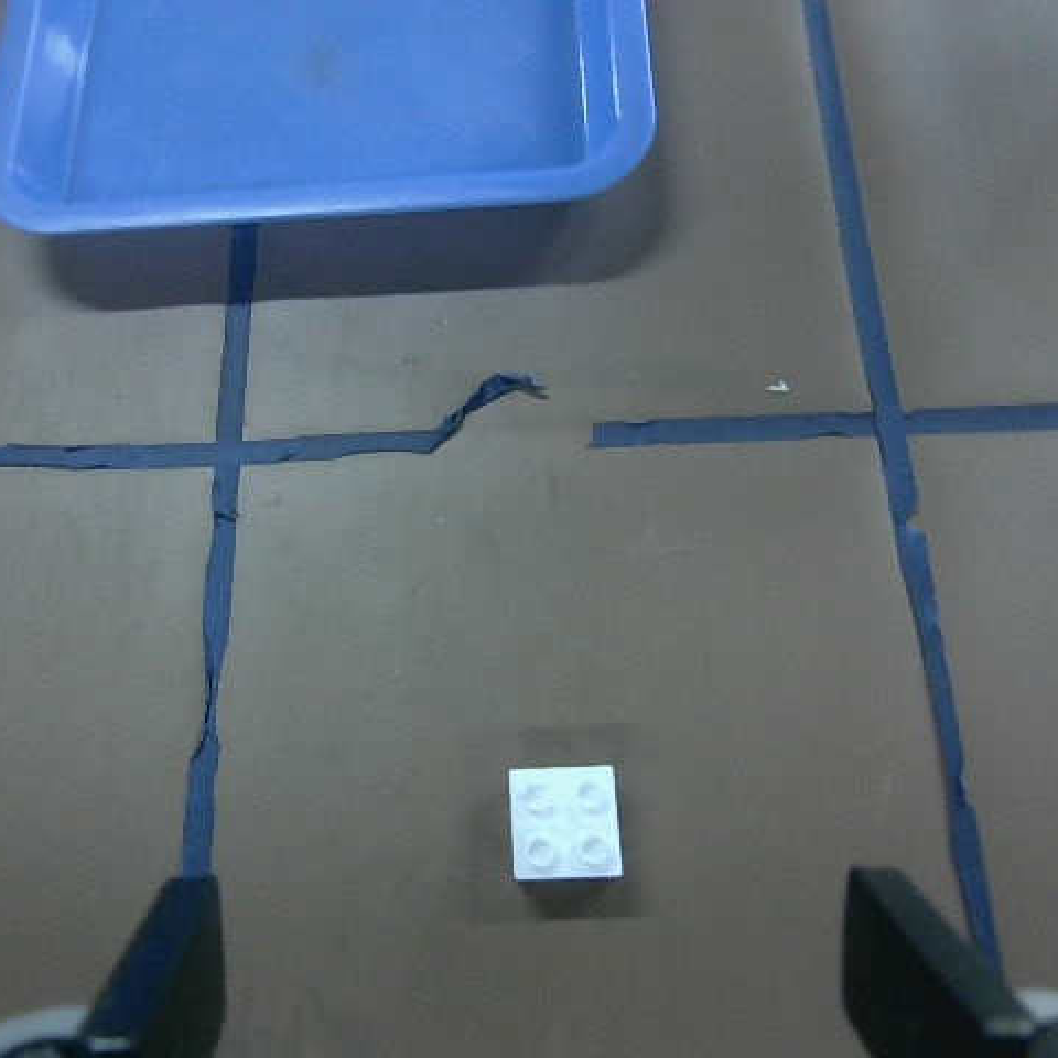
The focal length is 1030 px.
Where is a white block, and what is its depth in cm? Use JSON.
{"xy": [563, 805], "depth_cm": 30.6}
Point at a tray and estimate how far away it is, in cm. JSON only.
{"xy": [142, 111], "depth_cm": 44.1}
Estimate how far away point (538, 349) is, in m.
0.383
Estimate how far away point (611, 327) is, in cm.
38.4
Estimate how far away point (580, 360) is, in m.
0.381
